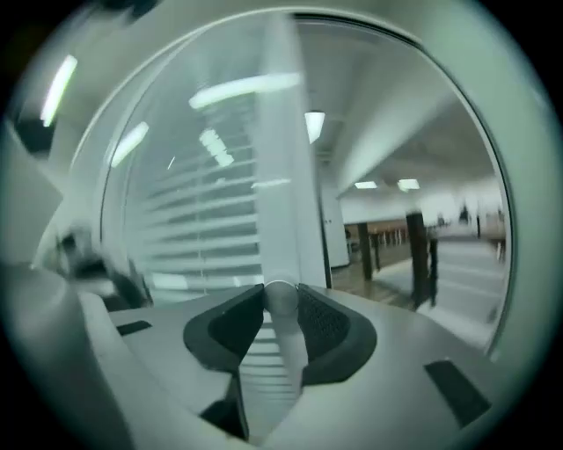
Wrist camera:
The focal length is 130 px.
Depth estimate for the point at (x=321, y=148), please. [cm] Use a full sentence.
Measured from the camera, the point at (x=321, y=148) is 336.0 centimeters away.

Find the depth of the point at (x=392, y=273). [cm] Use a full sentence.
In this image, the depth of the point at (x=392, y=273) is roughly 249.4 centimeters.

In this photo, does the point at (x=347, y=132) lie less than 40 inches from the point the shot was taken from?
no

